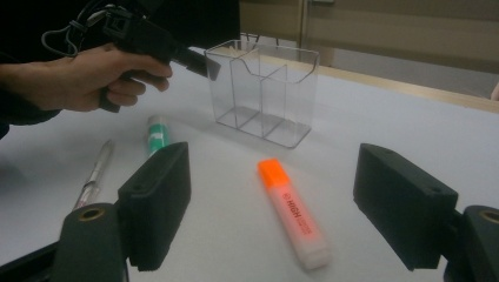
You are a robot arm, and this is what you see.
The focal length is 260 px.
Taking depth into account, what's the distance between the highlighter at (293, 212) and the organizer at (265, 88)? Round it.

approx. 14 cm

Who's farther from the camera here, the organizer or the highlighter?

the organizer

